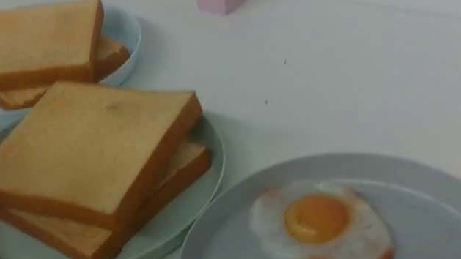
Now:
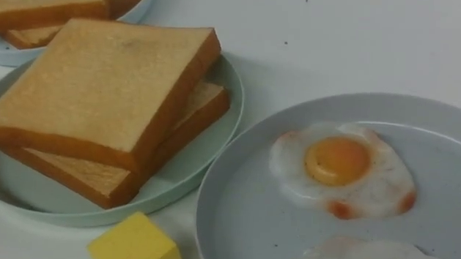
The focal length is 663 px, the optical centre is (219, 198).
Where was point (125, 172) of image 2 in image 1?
[108, 232]
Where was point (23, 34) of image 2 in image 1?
[9, 96]
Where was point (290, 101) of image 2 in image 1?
[270, 159]
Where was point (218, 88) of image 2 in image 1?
[199, 148]
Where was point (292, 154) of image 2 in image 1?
[273, 212]
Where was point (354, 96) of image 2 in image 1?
[331, 155]
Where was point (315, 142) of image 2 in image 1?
[294, 200]
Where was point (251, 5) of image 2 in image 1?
[232, 66]
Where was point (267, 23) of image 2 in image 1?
[247, 83]
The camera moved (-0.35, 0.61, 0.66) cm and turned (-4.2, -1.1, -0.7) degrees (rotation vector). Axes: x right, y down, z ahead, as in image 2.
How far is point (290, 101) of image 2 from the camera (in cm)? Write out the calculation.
Same point in image 1: (270, 159)
Lens distortion: small
With the camera's turn undone = (270, 159) rotated by (4.2, 1.1, 0.7) degrees = (284, 111)
Parallax in y = 111 - 101 = 10 px
Pixels from centre = 111 - 198 = -87 px
Depth = (focal length * move down - pixels from centre * move ahead) / parallax = (663 * 0.61 - (-87) * 0.66) / 10 = (404.43 - (-57.42)) / 10 = 461.85 / 10 = 46.2 cm
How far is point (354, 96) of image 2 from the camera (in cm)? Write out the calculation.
Same point in image 1: (331, 155)
Lens distortion: small
With the camera's turn undone = (331, 155) rotated by (4.2, 1.1, 0.7) degrees = (346, 107)
Parallax in y = 107 - 96 = 11 px
Pixels from centre = 107 - 198 = -91 px
Depth = (focal length * move down - pixels from centre * move ahead) / parallax = (663 * 0.61 - (-91) * 0.66) / 11 = (404.43 - (-60.06)) / 11 = 464.49 / 11 = 42.2 cm
